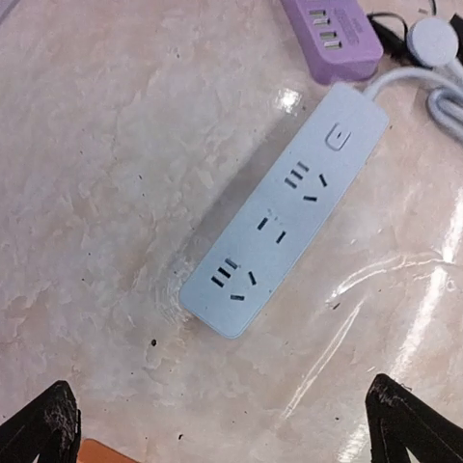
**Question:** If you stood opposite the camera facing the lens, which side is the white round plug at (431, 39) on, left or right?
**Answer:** left

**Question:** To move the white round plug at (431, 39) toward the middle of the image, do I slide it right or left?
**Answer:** left

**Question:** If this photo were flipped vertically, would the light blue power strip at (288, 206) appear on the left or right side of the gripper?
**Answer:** right

